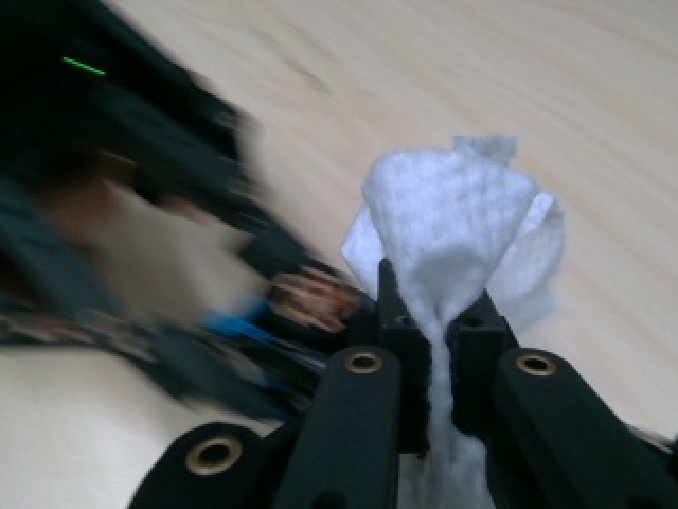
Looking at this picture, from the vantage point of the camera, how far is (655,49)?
1.014 ft

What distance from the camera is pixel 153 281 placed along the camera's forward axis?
0.206m

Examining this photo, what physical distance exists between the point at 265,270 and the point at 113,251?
113 millimetres

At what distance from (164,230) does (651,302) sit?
22.3cm

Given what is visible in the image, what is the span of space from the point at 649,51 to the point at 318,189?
26.6 cm

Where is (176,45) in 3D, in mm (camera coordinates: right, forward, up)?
(-110, 323, 143)

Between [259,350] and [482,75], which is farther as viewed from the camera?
[482,75]

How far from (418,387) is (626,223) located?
0.191m

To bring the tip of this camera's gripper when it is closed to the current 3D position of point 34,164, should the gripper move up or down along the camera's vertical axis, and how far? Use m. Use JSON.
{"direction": "up", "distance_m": 0.032}

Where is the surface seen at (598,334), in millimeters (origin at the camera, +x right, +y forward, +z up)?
(107, 181, -33)

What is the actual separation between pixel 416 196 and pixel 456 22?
30.2cm

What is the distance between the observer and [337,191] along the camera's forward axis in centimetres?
23.4

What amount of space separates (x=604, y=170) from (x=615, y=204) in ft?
0.082

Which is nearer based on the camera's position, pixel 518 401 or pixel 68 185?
pixel 518 401

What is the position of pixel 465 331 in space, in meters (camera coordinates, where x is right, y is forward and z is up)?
(0.021, 0.075, -0.013)

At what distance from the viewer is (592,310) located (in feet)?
0.615

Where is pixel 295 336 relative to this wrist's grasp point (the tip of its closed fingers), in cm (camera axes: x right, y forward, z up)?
(-2.9, 1.1, -1.3)

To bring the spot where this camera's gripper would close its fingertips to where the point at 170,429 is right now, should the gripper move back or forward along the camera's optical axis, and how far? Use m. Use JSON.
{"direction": "forward", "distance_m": 0.056}

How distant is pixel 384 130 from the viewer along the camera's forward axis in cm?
26.3

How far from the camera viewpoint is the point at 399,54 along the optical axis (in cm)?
31.2

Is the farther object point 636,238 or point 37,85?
point 636,238

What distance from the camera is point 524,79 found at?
290 millimetres

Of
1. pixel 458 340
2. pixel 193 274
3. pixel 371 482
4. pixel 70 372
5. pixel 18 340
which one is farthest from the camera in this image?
pixel 193 274

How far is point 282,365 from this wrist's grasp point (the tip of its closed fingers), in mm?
40

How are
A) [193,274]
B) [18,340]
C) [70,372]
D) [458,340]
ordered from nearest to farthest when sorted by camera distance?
[458,340] → [18,340] → [70,372] → [193,274]

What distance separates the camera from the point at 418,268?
0.086 metres

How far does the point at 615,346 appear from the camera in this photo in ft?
0.580
